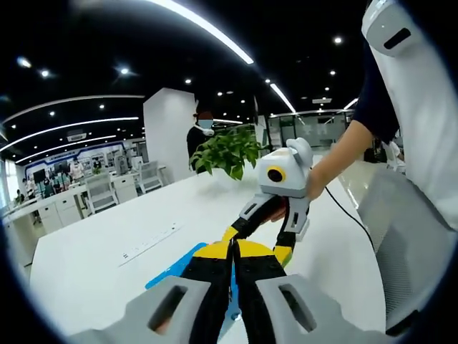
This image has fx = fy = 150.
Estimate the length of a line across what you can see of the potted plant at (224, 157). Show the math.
Actual span ≈ 33.3 cm
Opposite edges: (208, 171), (254, 135)
Span in the image = √((254 − 208)² + (171 − 135)²) = 58 px
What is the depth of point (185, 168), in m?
3.31
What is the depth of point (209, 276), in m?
0.06
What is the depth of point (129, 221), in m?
0.53
